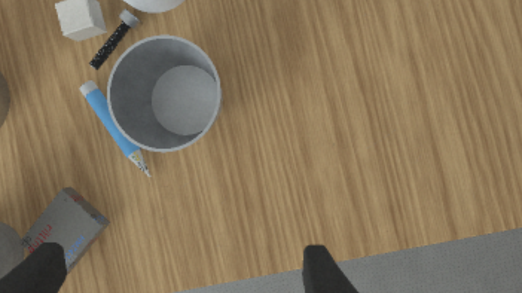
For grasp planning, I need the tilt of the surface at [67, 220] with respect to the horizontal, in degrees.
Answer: 0°
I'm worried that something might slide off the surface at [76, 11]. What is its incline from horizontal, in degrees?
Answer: 0°
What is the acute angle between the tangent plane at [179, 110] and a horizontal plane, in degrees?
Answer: 0°
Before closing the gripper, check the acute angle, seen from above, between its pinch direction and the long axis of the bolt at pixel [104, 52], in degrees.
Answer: 50°
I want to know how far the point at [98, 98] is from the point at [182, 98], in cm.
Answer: 8.1 centimetres
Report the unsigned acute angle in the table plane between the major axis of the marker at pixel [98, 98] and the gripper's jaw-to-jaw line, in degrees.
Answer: 54°
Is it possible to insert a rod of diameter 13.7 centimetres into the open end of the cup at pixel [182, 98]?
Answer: no
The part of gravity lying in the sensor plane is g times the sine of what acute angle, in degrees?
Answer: 5°
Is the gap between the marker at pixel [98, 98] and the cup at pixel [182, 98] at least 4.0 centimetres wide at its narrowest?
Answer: no
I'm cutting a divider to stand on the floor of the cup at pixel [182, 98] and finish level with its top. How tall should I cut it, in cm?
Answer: 7.6 centimetres
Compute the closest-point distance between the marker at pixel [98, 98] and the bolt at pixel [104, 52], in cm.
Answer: 1.2 centimetres
